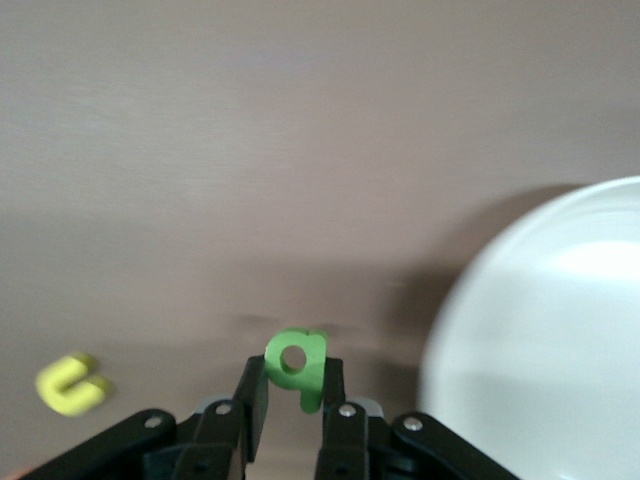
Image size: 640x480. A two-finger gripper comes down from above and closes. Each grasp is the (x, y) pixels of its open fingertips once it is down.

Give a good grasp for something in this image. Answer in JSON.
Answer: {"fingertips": [[35, 408], [116, 359]]}

